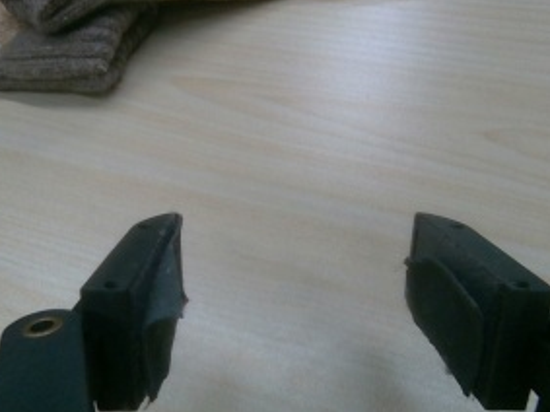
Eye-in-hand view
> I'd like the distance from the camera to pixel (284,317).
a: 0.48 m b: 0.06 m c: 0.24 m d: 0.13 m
d: 0.13 m
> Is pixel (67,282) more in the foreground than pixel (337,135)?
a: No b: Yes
b: Yes
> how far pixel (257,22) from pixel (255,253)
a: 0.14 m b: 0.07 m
a: 0.14 m
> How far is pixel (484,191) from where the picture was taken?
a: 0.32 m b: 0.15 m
b: 0.15 m
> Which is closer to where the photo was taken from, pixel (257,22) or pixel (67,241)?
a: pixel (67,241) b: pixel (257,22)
a: pixel (67,241)
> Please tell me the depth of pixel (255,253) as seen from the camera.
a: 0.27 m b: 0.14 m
b: 0.14 m
